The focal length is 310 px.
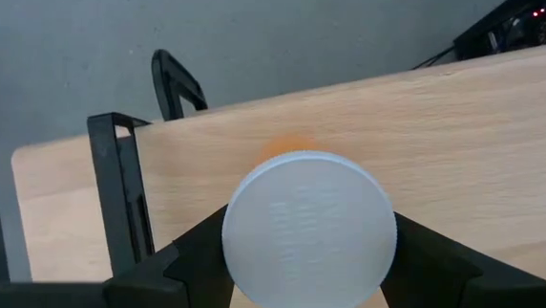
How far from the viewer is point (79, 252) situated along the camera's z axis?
294mm

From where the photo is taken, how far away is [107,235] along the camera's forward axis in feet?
0.393

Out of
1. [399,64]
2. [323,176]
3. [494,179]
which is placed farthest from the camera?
[399,64]

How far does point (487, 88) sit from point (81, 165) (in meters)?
0.333

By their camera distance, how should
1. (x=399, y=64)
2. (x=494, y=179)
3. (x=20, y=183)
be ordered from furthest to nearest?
(x=399, y=64), (x=20, y=183), (x=494, y=179)

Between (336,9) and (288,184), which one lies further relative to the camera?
(336,9)

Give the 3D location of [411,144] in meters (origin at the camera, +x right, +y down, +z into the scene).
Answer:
(0.063, -0.004, 0.139)

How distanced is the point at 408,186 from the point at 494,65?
0.226 ft

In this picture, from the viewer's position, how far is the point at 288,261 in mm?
74

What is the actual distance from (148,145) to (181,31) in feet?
3.728

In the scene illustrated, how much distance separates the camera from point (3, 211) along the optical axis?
1208 millimetres

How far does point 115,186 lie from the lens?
0.120 meters

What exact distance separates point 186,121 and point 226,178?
0.110ft

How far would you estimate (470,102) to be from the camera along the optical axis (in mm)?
139

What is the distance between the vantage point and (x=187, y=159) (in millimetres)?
149

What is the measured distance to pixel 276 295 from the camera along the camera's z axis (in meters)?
0.076

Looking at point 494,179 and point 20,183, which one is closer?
point 494,179

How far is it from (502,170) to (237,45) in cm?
110.5

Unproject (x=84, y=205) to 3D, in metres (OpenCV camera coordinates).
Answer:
(-0.186, 0.050, 0.300)

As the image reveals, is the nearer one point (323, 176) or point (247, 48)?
point (323, 176)

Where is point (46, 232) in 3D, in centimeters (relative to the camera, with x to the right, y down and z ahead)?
(-22.5, 7.8, 30.1)

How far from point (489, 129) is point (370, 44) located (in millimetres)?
1069

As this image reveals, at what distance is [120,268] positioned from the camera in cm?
12.0
